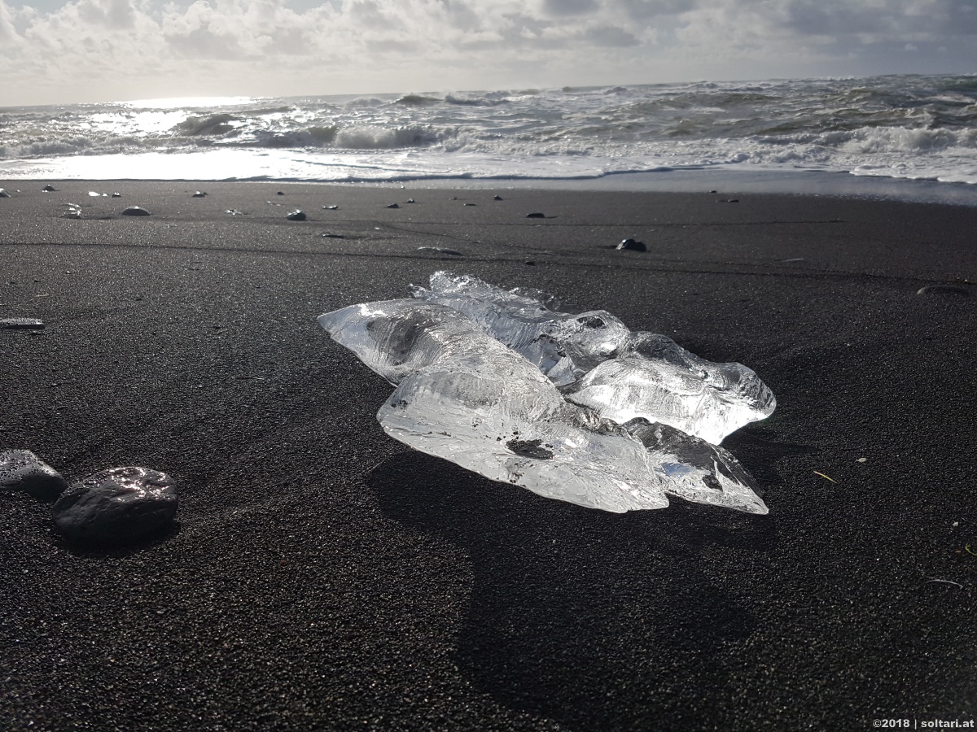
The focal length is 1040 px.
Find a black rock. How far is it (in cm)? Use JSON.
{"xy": [116, 507], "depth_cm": 64.0}
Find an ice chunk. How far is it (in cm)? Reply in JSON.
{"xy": [541, 420], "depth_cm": 73.2}
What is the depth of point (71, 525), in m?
0.634
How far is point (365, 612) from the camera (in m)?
0.582
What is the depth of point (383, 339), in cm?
87.0
